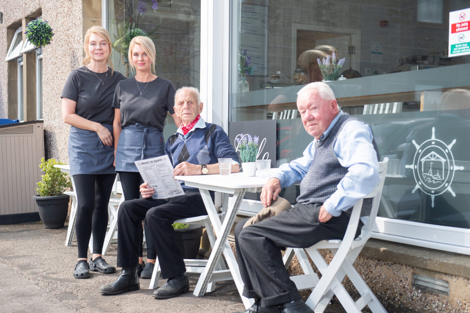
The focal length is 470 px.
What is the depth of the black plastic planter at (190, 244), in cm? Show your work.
Opposite edges: (189, 224), (189, 259)
Real size ~ 27.5 cm
Apparent size = 259 - 224 = 35 px
Distance from the camera = focal length * real size / apparent size = 470 * 27.5 / 35 = 369.3 cm
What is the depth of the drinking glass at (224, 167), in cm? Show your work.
Opposite edges: (225, 158), (225, 174)
Real size ~ 10.9 cm
Apparent size = 174 - 158 = 16 px
Distance from the camera = focal length * real size / apparent size = 470 * 10.9 / 16 = 320.2 cm
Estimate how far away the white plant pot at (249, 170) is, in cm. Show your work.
Opposite edges: (248, 162), (248, 176)
Real size ~ 9.5 cm
Apparent size = 176 - 162 = 14 px
Distance from the camera = focal length * real size / apparent size = 470 * 9.5 / 14 = 318.9 cm
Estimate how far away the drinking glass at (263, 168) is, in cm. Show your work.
Opposite edges: (263, 159), (263, 178)
Real size ~ 11.9 cm
Apparent size = 178 - 159 = 19 px
Distance from the camera = focal length * real size / apparent size = 470 * 11.9 / 19 = 294.4 cm
